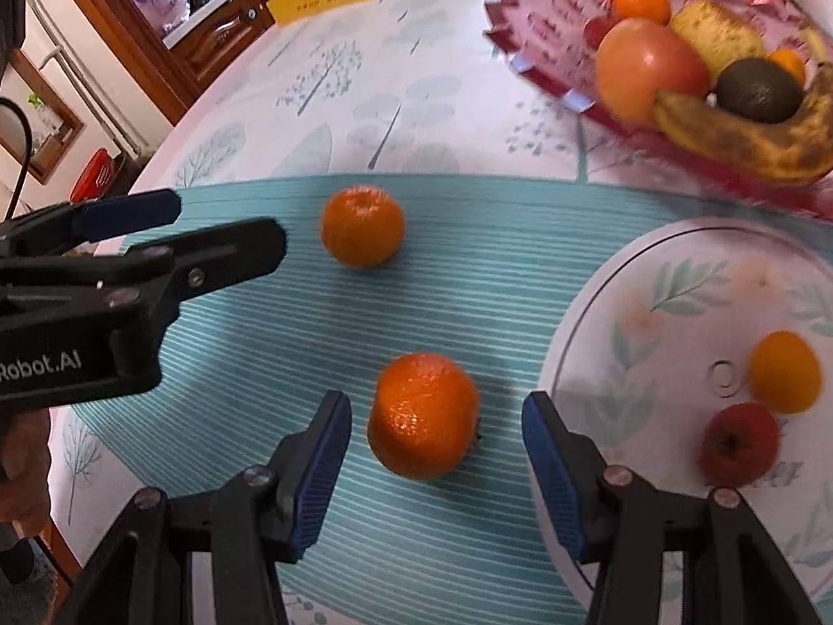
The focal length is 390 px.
Query: width of the small orange fruit seen at [421, 427] more than 7 cm? True or false?
Result: False.
Query: If the small orange fruit seen at [421, 427] were picked up and set down at the white plate seen at [650, 352], which way would it have moved across the image: left or right?
Result: Right.
Query: Horizontally, relative to the small red fruit seen at [742, 436], is the small orange fruit seen at [421, 427] left or right in the picture?
Result: Left.
Query: With respect to the camera, is the white plate seen at [650, 352] moved farther or closer when it's brought to the small red fruit seen at [742, 436]?
Result: Closer.
